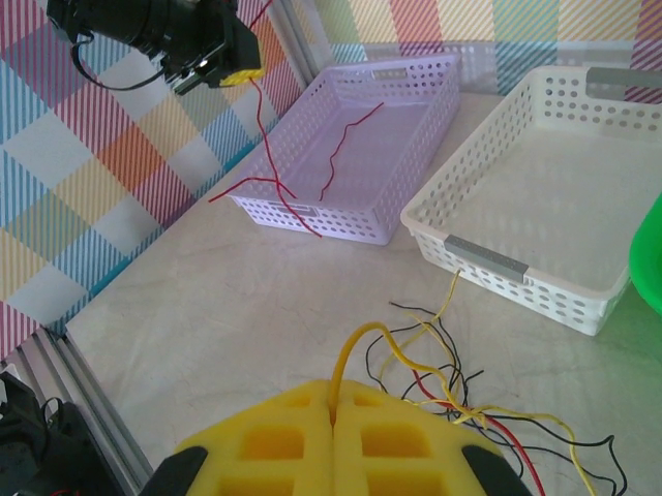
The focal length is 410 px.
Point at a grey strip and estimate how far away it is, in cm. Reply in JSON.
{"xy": [504, 266], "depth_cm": 34.8}
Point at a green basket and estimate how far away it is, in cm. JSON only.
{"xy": [647, 243], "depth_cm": 30.3}
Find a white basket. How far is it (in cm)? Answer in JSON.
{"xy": [536, 207], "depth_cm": 47.3}
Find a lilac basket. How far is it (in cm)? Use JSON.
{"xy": [383, 160], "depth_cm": 63.5}
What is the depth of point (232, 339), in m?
0.52
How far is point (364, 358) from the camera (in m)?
0.43
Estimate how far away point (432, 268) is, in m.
0.47
